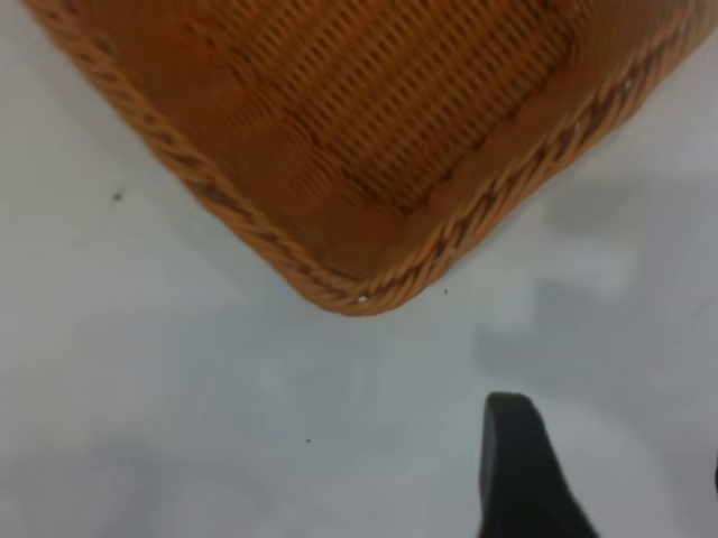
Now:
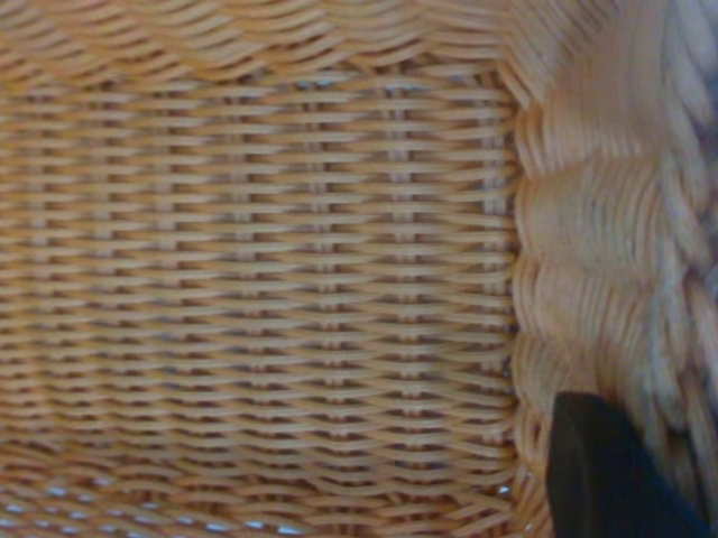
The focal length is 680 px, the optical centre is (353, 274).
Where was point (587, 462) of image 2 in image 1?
on the gripper
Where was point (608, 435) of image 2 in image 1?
on the gripper
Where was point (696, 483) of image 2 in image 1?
on the gripper
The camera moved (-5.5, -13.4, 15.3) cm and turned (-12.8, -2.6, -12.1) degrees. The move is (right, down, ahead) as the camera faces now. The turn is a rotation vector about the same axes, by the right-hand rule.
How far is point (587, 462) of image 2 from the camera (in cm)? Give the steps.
In image 1: it moves with the camera, so can't triangulate
Depth by eye ≈ 10.0 cm
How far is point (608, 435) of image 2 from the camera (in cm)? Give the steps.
In image 1: it moves with the camera, so can't triangulate
Depth by eye ≈ 10.7 cm
